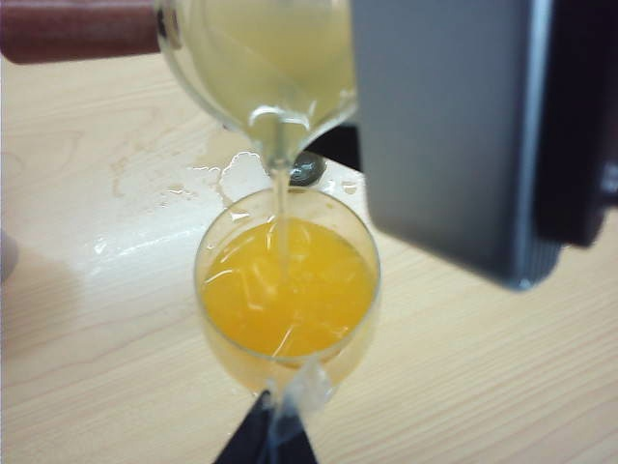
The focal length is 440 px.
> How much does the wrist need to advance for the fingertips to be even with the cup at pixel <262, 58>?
Still 2.7 in.
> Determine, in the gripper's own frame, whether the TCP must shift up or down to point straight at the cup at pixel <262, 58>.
It's up.
